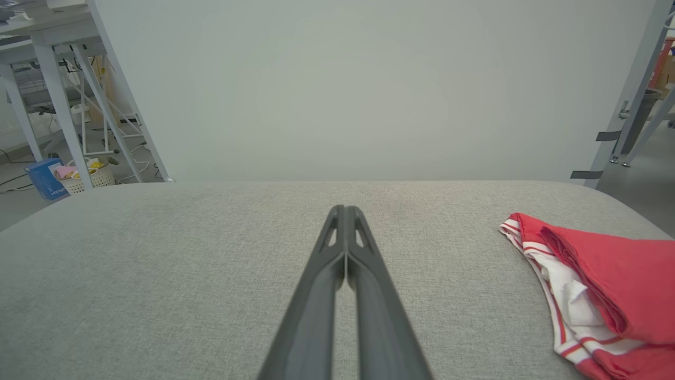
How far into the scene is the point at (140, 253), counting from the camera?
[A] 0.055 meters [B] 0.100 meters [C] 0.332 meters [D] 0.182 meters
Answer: C
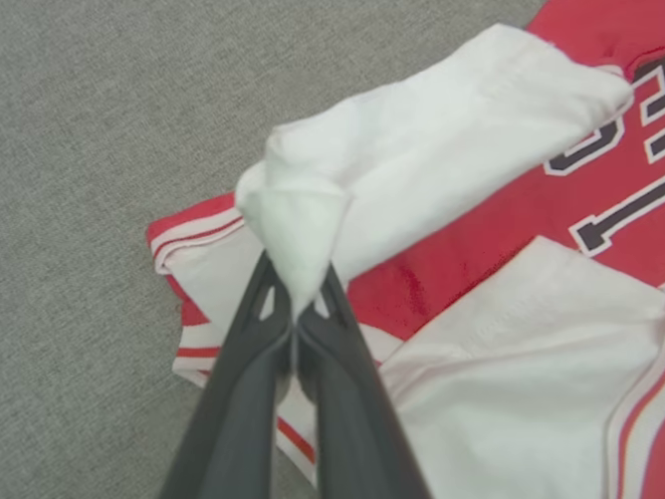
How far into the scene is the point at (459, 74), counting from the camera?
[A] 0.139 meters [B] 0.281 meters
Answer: A
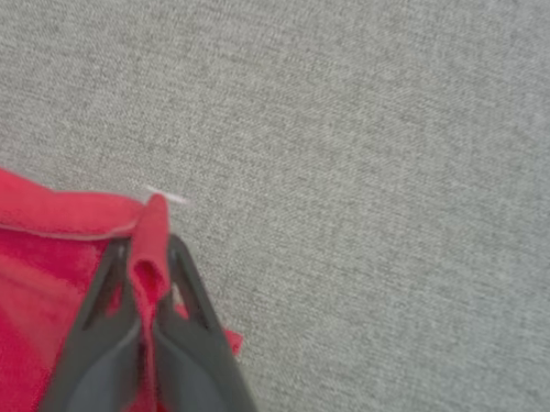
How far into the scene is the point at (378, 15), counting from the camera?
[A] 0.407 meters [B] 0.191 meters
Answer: B
